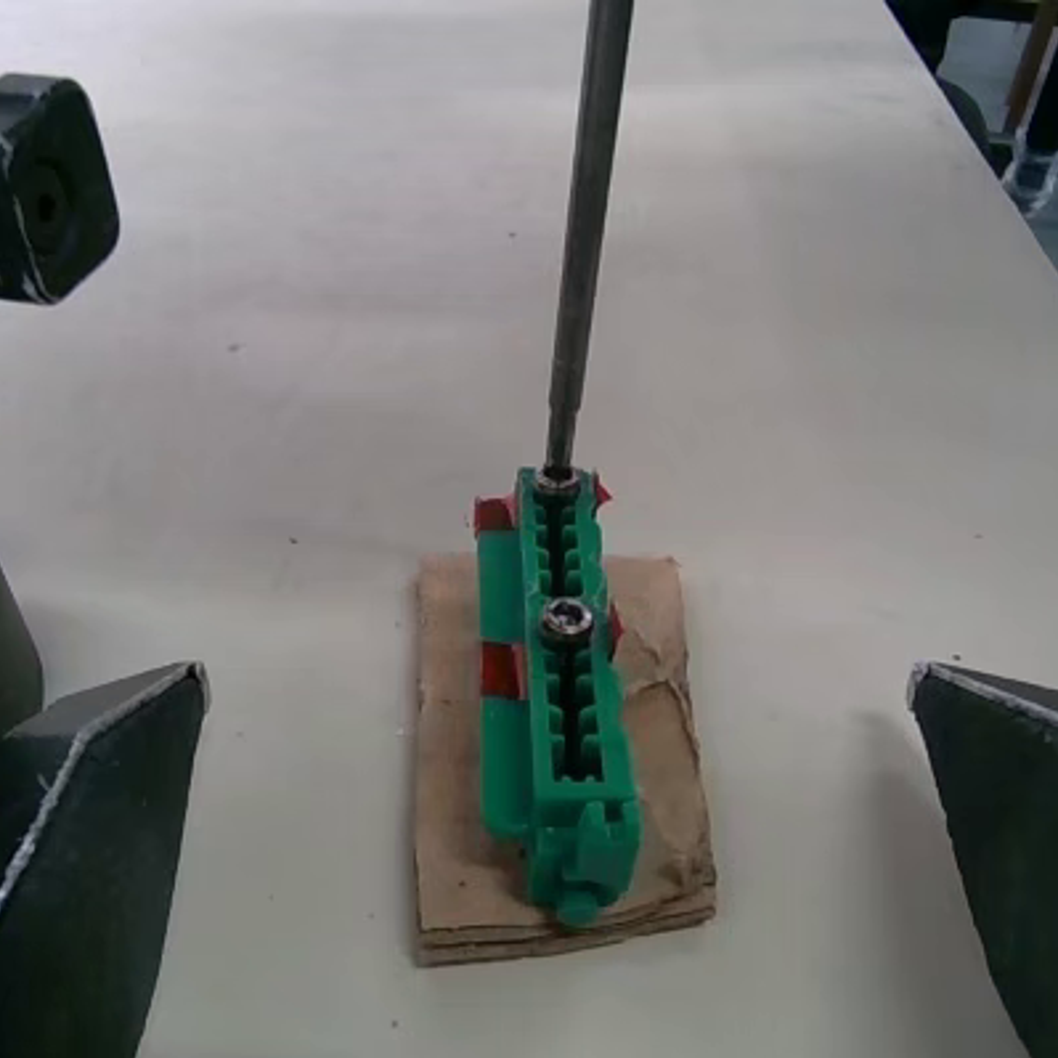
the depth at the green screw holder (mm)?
84

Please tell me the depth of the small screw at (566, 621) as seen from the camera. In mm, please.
92

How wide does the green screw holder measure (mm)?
13

